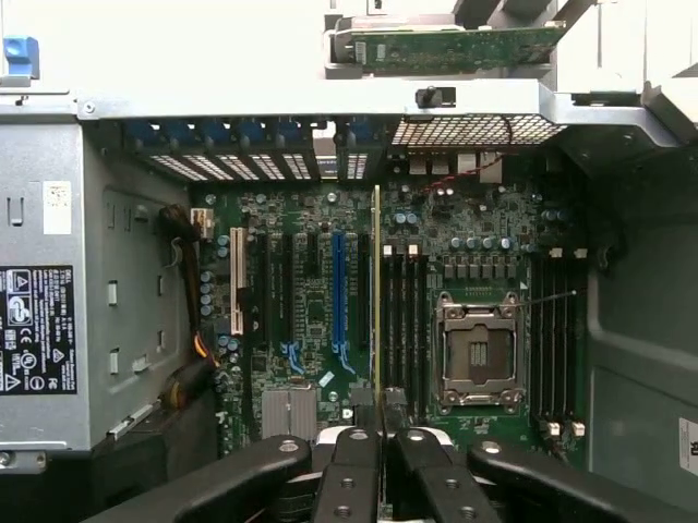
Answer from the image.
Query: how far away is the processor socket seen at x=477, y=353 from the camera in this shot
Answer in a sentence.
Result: The distance between the lens and the processor socket seen at x=477, y=353 is 0.355 meters.
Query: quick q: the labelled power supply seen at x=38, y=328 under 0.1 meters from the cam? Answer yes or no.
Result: No
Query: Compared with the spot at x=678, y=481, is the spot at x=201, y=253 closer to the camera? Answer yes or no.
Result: No
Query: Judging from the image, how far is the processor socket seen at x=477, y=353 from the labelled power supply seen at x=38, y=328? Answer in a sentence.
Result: The 3D distance between the processor socket seen at x=477, y=353 and the labelled power supply seen at x=38, y=328 comes to 0.301 meters.
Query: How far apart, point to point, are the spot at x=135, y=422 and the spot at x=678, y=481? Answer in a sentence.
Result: The real-world distance between the spot at x=135, y=422 and the spot at x=678, y=481 is approximately 0.333 meters.
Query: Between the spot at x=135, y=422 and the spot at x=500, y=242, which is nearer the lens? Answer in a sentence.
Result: Comparing the spot at x=500, y=242 with the spot at x=135, y=422, the nearer to the camera is the spot at x=135, y=422.
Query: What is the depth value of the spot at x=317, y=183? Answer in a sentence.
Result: From the lens, the spot at x=317, y=183 is about 0.356 meters away.
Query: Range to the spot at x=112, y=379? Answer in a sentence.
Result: Seen from the camera, the spot at x=112, y=379 lies at a depth of 0.236 meters.
